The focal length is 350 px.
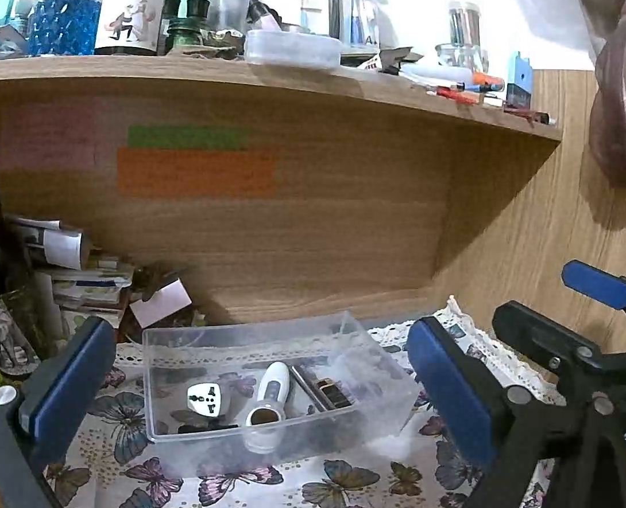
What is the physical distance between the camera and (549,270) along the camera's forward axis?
39.8 centimetres

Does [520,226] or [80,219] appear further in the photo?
[520,226]

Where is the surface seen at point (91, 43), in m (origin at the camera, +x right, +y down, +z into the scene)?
(-0.163, -0.158, 0.191)

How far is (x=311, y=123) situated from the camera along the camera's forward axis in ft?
1.497

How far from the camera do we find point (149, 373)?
0.965ft

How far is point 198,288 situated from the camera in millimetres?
483

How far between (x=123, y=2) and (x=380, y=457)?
47.1cm

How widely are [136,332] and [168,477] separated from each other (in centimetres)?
19.4

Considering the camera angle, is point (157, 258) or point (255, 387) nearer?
point (255, 387)

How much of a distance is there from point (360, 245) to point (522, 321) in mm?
432

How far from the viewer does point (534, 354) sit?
12.0cm

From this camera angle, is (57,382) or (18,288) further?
(18,288)

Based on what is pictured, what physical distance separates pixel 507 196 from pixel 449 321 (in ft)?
0.734

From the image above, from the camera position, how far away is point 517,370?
43.4cm

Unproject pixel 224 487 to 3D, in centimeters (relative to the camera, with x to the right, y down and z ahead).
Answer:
(-7.0, 21.5, 26.3)

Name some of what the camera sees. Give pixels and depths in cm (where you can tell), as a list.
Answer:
- white thermometer [269, 393]: 37.0 cm
- clear plastic box [383, 409]

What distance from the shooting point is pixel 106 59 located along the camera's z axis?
16.8 centimetres

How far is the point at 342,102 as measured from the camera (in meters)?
0.276
